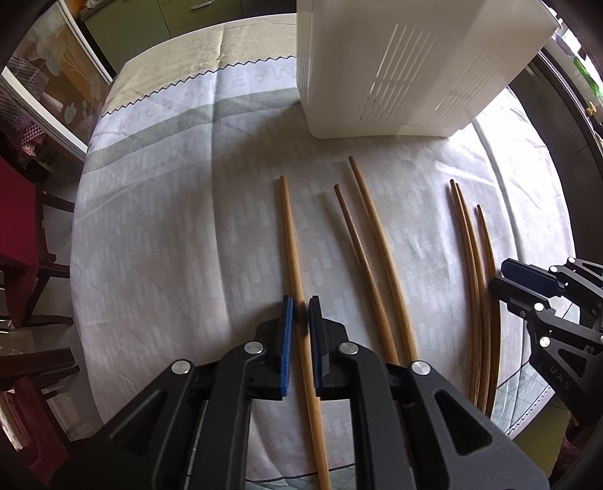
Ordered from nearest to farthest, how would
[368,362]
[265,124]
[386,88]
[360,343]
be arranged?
[368,362] → [386,88] → [360,343] → [265,124]

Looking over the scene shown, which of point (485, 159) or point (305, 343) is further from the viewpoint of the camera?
point (485, 159)

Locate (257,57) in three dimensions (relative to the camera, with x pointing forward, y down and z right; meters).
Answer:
(0.164, -0.182, -0.040)

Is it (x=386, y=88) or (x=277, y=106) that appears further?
(x=277, y=106)

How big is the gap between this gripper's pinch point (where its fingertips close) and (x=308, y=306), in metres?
0.006

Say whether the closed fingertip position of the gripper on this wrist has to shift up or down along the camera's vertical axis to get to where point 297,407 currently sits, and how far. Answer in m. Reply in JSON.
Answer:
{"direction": "down", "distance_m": 0.062}

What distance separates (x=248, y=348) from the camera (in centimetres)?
7.8

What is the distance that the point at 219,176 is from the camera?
14.0 centimetres

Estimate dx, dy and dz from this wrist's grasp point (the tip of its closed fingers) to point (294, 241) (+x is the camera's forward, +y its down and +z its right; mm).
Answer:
(2, -38, -3)

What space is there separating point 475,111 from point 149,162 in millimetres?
247

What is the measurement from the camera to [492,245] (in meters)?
0.14

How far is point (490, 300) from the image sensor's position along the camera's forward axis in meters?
0.13

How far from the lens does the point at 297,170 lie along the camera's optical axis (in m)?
0.14

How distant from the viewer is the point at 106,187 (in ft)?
0.45

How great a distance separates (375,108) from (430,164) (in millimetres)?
67

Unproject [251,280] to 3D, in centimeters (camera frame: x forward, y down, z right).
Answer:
(13.0, 1.9, -2.8)

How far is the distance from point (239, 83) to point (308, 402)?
0.24 metres

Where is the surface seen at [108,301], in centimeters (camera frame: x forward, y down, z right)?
(12.2, 3.9, -13.8)

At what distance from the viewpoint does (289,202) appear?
0.449ft

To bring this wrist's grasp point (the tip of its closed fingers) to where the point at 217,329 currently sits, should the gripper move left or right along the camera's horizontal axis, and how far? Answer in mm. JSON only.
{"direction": "left", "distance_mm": 48}

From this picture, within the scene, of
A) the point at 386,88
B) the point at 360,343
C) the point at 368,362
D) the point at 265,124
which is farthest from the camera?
the point at 265,124

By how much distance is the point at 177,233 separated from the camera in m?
0.13

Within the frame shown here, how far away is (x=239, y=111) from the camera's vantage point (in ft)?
0.49

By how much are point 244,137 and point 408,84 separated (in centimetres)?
11.2

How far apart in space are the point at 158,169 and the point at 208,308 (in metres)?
0.11

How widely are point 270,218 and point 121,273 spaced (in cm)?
11.4
